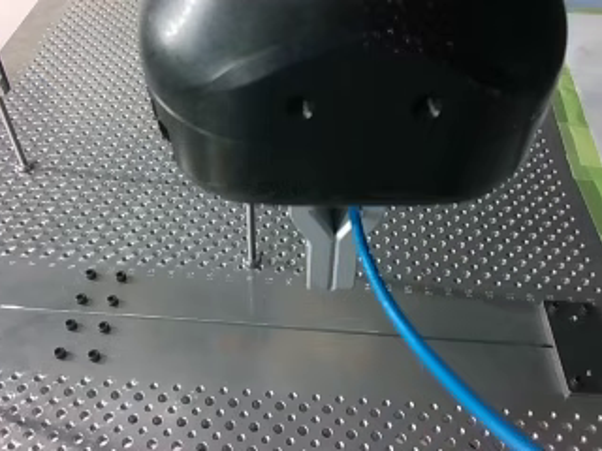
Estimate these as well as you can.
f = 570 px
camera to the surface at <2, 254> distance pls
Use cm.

58.0 cm.

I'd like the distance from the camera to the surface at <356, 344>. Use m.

0.525 m.

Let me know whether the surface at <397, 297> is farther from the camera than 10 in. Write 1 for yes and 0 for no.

1

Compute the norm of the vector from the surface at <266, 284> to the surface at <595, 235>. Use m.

0.366 m.

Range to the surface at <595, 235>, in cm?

63.7 cm.

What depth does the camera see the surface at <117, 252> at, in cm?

58.9 cm.

